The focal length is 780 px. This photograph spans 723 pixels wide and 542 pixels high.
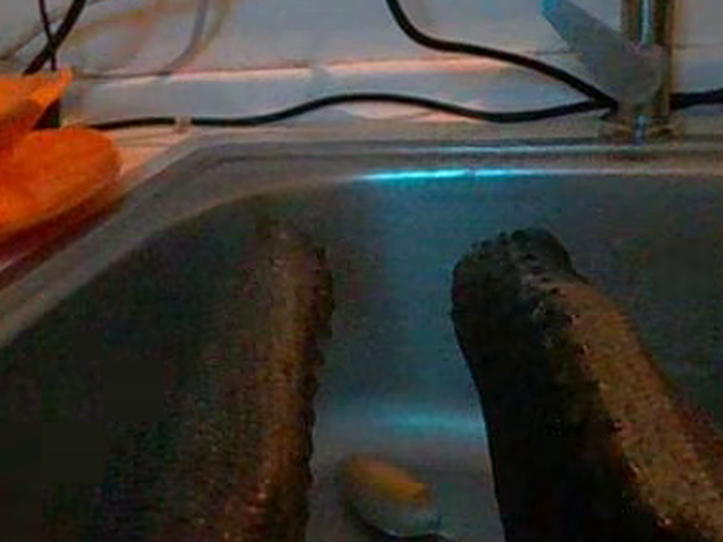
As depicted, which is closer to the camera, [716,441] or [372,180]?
[716,441]

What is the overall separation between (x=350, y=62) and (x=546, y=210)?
19.0 cm

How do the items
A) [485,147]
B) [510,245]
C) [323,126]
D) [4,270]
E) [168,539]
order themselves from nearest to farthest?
[168,539], [510,245], [4,270], [485,147], [323,126]

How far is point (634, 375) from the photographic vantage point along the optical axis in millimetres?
69

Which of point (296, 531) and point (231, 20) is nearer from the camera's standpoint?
point (296, 531)

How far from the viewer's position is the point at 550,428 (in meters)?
0.072

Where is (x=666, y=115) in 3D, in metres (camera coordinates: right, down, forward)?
(0.172, -0.088, 0.420)

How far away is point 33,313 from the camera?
12.10 inches

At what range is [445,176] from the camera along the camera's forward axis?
0.422m

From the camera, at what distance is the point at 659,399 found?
67mm

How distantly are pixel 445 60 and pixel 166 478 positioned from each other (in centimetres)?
46.2

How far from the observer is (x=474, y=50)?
433mm

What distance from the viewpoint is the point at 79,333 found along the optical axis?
0.326 meters

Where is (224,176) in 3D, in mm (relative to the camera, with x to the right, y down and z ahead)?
(-81, -57, 443)

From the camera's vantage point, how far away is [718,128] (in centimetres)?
43.3

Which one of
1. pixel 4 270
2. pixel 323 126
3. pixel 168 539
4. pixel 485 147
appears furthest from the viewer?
pixel 323 126

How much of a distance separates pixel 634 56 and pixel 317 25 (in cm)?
22.4

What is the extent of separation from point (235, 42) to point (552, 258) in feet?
1.593

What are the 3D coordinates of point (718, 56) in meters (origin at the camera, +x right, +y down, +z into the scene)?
(0.217, -0.131, 0.449)

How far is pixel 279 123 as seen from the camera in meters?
0.528

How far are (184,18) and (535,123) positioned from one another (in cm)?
26.3

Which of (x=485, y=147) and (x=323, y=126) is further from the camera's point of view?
(x=323, y=126)

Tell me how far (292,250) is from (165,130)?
475 mm
